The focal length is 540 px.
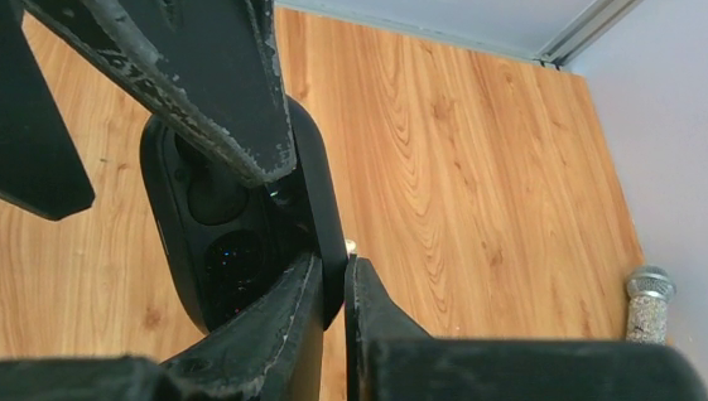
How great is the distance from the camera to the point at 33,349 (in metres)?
0.373

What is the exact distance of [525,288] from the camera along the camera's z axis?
0.581 m

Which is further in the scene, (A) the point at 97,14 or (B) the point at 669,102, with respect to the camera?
(B) the point at 669,102

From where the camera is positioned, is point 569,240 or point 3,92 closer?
point 3,92

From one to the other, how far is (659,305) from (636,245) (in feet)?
0.363

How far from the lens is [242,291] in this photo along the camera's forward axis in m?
0.138

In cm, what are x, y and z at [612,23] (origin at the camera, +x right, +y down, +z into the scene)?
(36.3, -24.8, 75.2)

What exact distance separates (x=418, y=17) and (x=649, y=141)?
342mm

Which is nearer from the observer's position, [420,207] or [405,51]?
[420,207]

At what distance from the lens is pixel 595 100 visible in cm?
77.7

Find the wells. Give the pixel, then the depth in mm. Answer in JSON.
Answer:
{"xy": [218, 230], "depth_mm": 135}

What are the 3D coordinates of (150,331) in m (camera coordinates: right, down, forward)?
(-0.154, 0.099, 0.410)

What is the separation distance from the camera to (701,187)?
62.7 centimetres

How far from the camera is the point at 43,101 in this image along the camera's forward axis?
135 mm

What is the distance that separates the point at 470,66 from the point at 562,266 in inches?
10.87

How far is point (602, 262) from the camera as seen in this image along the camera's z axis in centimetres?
64.8

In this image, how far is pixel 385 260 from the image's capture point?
522 millimetres

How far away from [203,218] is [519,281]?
19.85 inches
